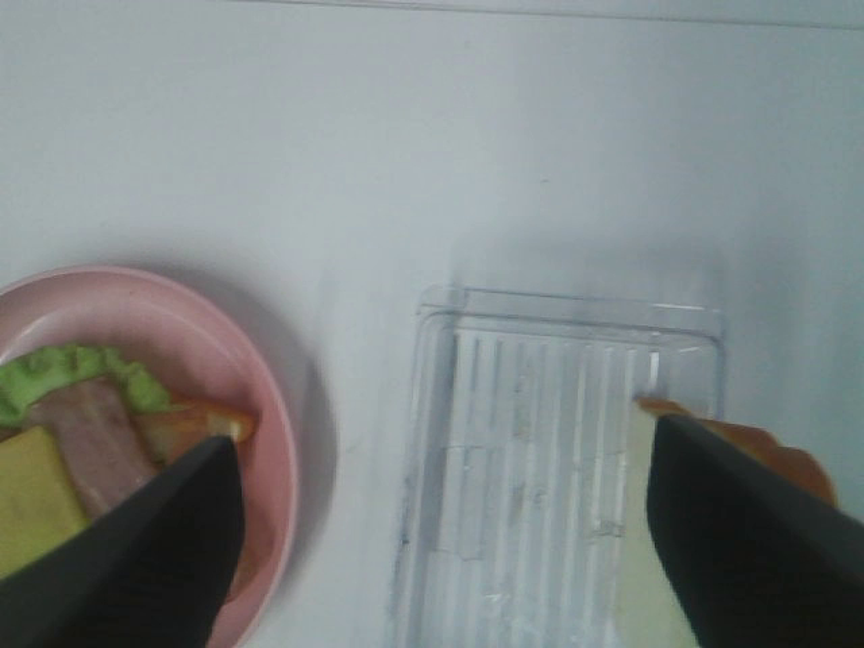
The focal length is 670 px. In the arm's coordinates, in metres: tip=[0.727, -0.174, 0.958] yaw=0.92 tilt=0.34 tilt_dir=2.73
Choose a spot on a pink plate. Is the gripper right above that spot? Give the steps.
Pink plate: at (164, 324)
Spot straight below the gripper: (458, 347)
Error right in the picture: about -0.149 m
Error up in the picture: about 0.011 m
Picture right, in the arm's axes = (cos(yaw), sin(yaw)) = (cos(0.92), sin(0.92)) = (0.606, 0.796)
Picture up, in the arm's axes = (-sin(yaw), cos(yaw)) = (-0.796, 0.606)
Move = error right * picture right + error up * picture up = -0.149 * (0.606, 0.796) + 0.011 * (-0.796, 0.606) = (-0.099, -0.112) m
New position = tip + move = (0.727, -0.174) + (-0.099, -0.112) = (0.628, -0.286) m
Length of the move = sqrt((-0.099)^2 + (-0.112)^2) = 0.149 m
Lined up (within 0.02 m)? 0.149 >= 0.02, so no
